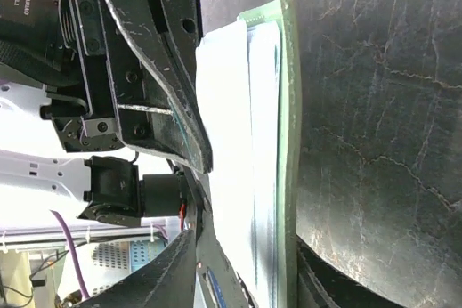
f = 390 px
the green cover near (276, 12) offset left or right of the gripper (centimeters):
1.0 right
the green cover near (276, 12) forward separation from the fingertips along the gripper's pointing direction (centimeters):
0.7
